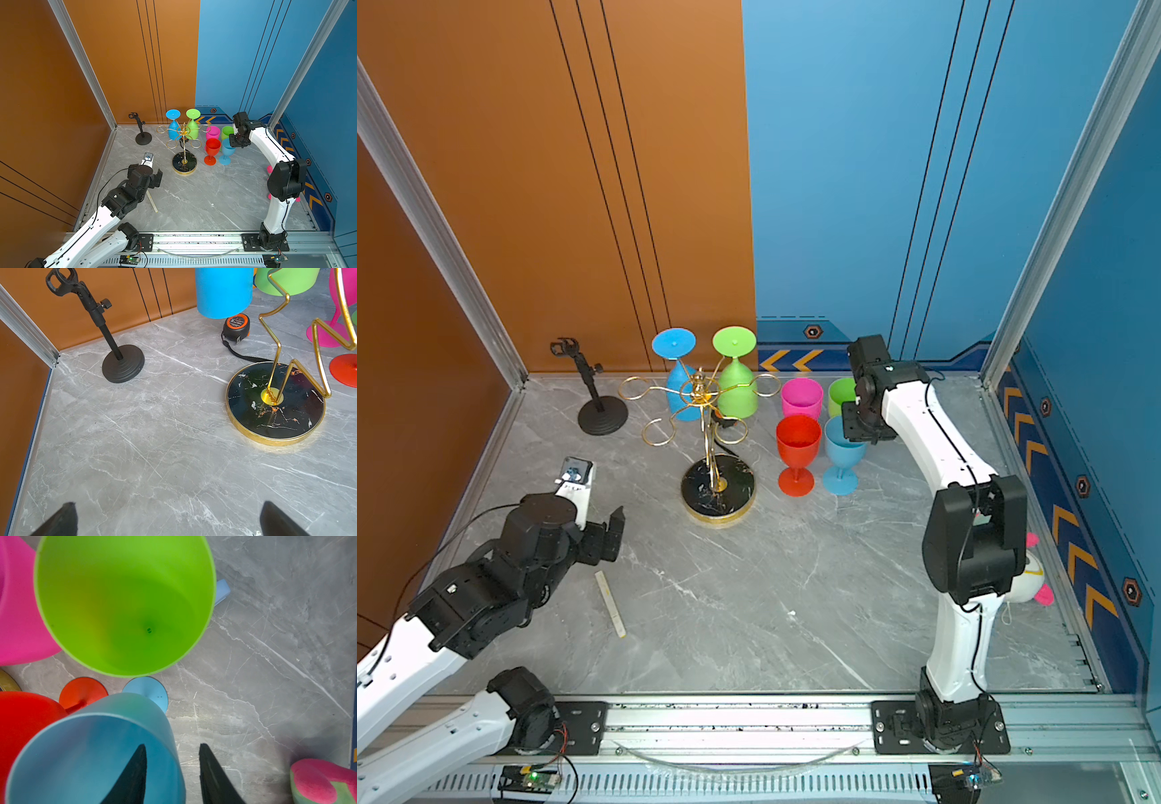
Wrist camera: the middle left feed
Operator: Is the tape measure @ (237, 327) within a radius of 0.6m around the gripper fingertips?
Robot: yes
